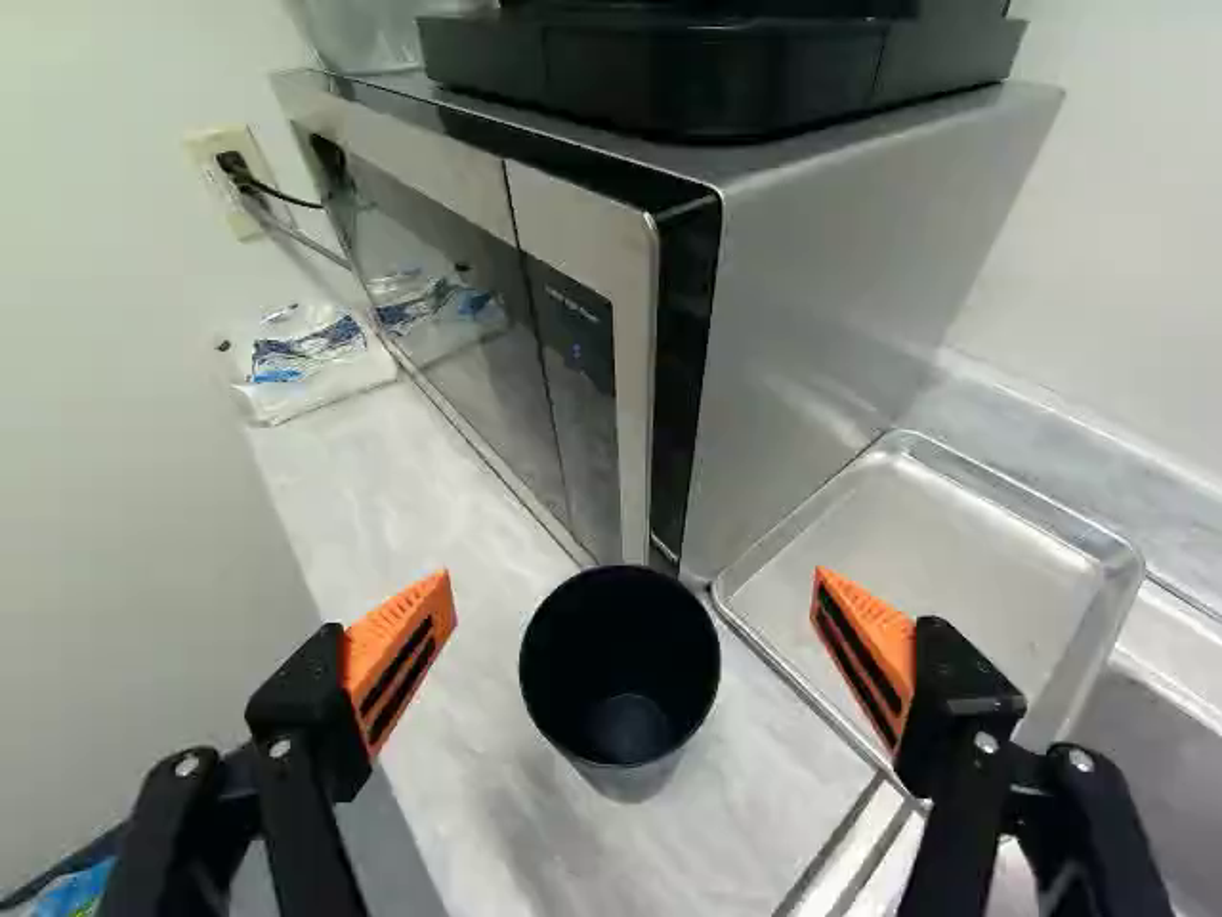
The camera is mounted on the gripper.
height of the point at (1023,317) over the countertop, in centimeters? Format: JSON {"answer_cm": 12.7}
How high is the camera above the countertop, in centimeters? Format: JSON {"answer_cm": 37.2}
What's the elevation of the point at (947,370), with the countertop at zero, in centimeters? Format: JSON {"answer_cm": 6.5}
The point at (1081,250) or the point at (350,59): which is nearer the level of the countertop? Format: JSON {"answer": "point at (1081,250)"}
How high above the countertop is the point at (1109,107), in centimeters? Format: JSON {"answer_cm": 28.7}
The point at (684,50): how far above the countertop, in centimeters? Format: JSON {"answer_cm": 34.5}
